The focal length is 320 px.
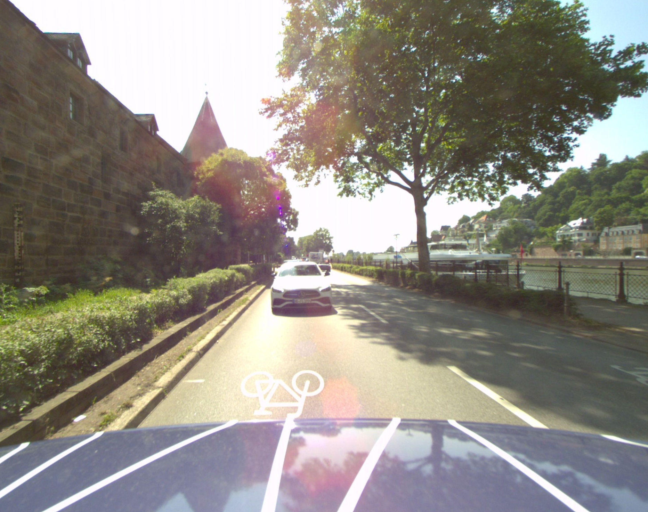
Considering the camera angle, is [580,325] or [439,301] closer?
[580,325]

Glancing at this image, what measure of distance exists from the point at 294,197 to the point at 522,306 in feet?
67.2

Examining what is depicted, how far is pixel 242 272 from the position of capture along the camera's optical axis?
14.6 m

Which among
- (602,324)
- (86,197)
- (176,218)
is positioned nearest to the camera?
(602,324)

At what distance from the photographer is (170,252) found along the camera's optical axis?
685 inches

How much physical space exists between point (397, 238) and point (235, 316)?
2476cm

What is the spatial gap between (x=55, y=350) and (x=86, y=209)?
12.4 metres

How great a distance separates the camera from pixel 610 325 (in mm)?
8485

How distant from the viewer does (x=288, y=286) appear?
31.9ft

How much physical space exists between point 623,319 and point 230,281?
1119 centimetres

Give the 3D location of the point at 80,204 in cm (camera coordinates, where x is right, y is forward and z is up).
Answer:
(-989, 1184, 211)

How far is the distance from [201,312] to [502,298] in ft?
28.0

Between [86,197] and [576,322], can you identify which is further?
[86,197]

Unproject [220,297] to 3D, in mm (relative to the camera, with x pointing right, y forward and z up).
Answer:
(-3206, 9423, -1286)

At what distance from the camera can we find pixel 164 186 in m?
20.5

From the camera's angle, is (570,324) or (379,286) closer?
(570,324)

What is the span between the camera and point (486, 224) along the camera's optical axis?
43.6 metres

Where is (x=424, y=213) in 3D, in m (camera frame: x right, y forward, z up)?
(6.07, 20.35, 2.58)

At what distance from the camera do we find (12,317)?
7284 millimetres

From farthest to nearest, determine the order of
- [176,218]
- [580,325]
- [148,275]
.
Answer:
[176,218] > [148,275] > [580,325]

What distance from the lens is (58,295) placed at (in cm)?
960

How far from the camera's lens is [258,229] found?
23741 millimetres

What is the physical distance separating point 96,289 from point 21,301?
2154 mm
